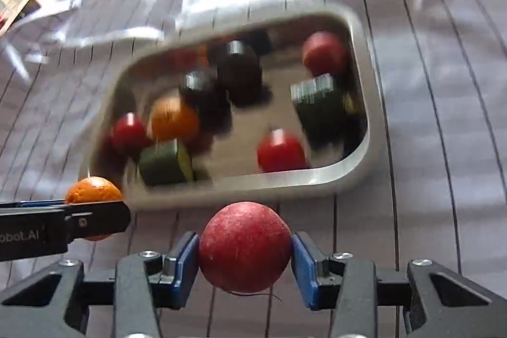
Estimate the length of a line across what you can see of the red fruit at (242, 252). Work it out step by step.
Actual span ≈ 3.4 cm
Endpoints: (220, 288), (269, 208)
Span in pixels = sqrt((269 - 220)^2 + (288 - 208)^2) = 94 px
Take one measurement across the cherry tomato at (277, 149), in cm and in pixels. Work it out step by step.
Actual span ≈ 3.3 cm
Endpoints: (256, 152), (303, 147)
Span in pixels = sqrt((303 - 256)^2 + (152 - 147)^2) = 47 px
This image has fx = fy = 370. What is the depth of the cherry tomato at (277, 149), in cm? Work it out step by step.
Depth = focal length * actual span / span in pixels = 370 * 3.3 / 47 = 26.0 cm
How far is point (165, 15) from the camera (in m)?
0.445
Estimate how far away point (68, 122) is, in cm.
40.6
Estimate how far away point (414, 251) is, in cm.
20.6
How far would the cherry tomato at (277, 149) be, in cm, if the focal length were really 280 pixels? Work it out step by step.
Depth = focal length * actual span / span in pixels = 280 * 3.3 / 47 = 19.7 cm
